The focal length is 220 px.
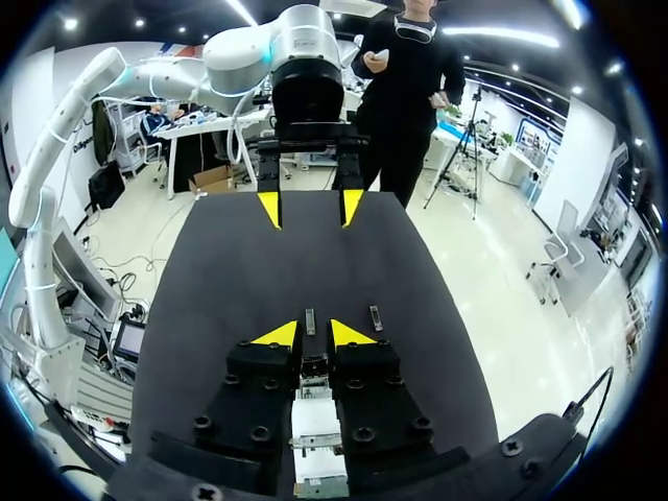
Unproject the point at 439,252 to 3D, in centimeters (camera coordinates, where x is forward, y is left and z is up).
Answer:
(166.9, -99.1, -6.7)

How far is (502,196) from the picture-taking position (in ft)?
8.72

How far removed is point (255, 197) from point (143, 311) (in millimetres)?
1177

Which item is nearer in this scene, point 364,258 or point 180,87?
point 180,87

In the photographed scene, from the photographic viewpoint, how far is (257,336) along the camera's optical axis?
1.173 ft

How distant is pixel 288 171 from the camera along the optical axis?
2.39 meters

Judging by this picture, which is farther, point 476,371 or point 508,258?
point 508,258

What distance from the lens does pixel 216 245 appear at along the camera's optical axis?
505 mm

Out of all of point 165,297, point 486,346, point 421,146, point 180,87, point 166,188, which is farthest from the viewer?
point 166,188

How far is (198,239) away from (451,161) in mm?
2431

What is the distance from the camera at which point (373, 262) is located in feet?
1.63

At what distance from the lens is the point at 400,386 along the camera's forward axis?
0.07m

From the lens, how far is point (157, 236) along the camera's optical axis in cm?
156.2

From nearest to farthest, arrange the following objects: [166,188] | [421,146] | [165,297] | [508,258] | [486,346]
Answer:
[165,297], [421,146], [486,346], [508,258], [166,188]

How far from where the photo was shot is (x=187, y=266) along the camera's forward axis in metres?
0.45

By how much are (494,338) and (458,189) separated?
208.4 centimetres

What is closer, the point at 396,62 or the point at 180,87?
the point at 180,87

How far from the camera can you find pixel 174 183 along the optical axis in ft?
6.45

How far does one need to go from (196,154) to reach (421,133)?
80.01 inches

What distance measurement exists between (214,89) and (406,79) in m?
0.74

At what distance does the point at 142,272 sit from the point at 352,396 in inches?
73.22

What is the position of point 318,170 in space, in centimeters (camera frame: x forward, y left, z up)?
(244.2, 3.4, 84.3)

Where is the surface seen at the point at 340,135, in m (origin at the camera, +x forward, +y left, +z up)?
(0.215, -0.020, 0.116)
